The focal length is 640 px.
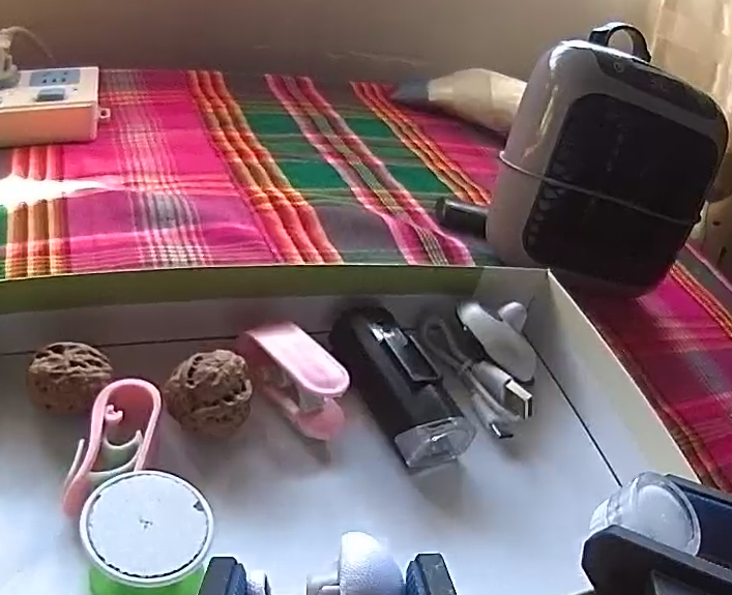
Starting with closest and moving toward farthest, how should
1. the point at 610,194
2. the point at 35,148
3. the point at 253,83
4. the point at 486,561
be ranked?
the point at 486,561 < the point at 610,194 < the point at 35,148 < the point at 253,83

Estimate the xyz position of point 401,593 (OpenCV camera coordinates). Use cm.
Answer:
(0.7, 5.3, 10.6)

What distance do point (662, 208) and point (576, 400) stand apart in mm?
125

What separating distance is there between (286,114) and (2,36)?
211mm

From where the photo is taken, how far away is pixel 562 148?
0.984 ft

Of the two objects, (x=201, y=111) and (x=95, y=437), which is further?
(x=201, y=111)

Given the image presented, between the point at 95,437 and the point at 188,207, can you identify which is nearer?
the point at 95,437

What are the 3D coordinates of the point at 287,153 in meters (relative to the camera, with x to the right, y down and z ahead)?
(-0.049, -0.093, 0.401)

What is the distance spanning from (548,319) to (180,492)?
192 millimetres

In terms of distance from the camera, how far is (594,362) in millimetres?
259

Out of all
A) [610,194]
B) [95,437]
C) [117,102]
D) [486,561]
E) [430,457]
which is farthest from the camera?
[117,102]

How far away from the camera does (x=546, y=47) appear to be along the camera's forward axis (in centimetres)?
64.8

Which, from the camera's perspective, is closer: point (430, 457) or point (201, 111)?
point (430, 457)

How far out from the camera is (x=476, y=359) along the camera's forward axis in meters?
0.257

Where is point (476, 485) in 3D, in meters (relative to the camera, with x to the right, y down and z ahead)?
(0.041, 0.068, 0.223)

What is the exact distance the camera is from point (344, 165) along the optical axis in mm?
406

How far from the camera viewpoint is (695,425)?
0.956 ft

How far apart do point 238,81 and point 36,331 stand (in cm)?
33.6

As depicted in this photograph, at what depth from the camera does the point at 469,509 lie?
0.214 m

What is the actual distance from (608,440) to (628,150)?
14.6cm

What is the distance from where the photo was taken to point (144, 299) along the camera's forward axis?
0.221 meters

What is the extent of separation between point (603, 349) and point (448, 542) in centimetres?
10.8

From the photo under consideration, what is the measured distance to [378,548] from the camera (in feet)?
0.363
